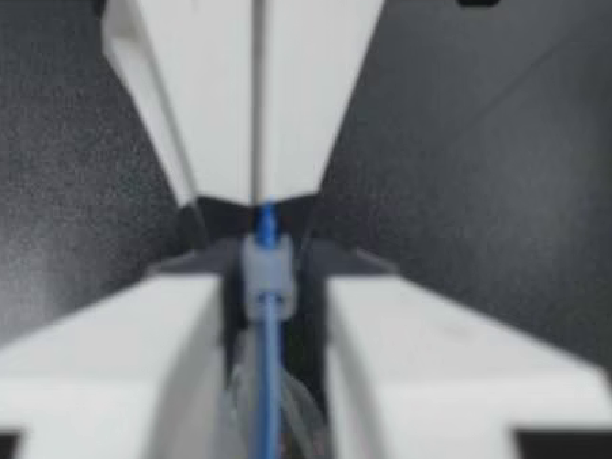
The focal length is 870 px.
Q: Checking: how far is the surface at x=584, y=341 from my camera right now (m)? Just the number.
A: 0.317
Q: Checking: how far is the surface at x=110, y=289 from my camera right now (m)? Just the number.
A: 0.301
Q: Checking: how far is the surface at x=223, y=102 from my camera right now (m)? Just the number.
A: 0.124
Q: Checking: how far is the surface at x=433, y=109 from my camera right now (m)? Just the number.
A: 0.350
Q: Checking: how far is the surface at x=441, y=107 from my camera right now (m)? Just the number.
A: 0.351
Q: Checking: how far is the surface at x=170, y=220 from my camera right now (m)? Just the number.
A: 0.316
